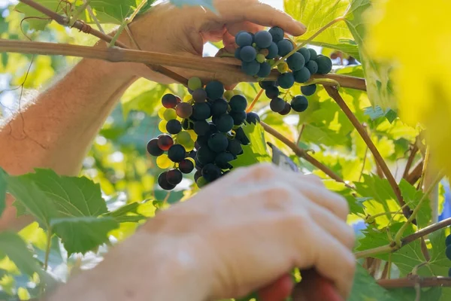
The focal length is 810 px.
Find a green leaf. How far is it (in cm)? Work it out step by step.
Location: (70, 193)
Opposite edges: (22, 175), (107, 211)
Span in the image = sqrt((107 - 22)^2 + (211 - 175)^2) = 92 px
Real span ≈ 8.3 cm
Depth = focal length * real span / span in the image = 810 * 8.3 / 92 = 73.1 cm
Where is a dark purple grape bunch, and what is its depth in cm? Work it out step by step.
Location: (200, 133)
Opposite edges: (159, 184), (234, 91)
Span in the image = sqrt((234 - 159)^2 + (184 - 91)^2) = 119 px
Real span ≈ 11.3 cm
Depth = focal length * real span / span in the image = 810 * 11.3 / 119 = 76.9 cm
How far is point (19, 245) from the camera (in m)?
0.564
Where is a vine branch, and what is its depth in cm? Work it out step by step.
Location: (370, 146)
Opposite edges: (325, 86), (410, 215)
Span in the image = sqrt((410 - 325)^2 + (215 - 86)^2) = 154 px
Real span ≈ 15.5 cm
Depth = focal length * real span / span in the image = 810 * 15.5 / 154 = 81.5 cm
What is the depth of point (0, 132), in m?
1.007
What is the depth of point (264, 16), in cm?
75.6
